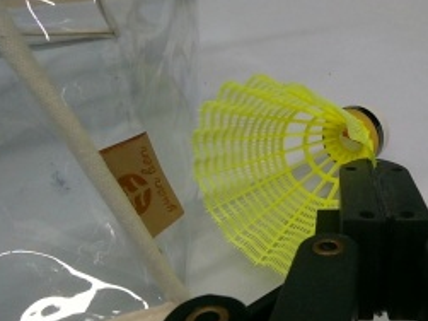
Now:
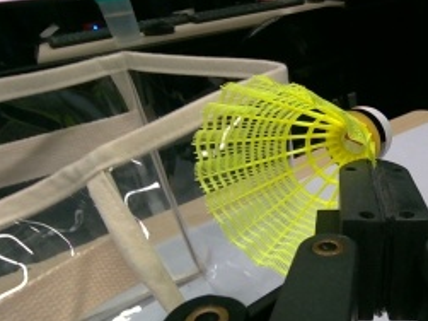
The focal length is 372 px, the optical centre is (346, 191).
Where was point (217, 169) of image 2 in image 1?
moved
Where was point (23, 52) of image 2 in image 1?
out of view
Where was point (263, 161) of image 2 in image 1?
moved
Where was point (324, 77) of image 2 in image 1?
out of view
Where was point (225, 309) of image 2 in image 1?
on the gripper
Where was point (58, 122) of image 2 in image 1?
out of view
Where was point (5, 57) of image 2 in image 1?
out of view
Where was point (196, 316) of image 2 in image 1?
on the gripper
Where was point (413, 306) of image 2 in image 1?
on the gripper
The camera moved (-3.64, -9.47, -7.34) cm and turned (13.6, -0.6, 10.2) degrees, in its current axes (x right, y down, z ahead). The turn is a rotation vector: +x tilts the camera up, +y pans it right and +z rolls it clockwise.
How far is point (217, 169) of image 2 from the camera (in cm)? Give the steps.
In image 1: it moved, so can't triangulate
Depth by eye ≈ 14.1 cm
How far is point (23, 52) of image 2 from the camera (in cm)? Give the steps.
In image 1: out of view, so can't triangulate
Depth by eye ≈ 121.0 cm
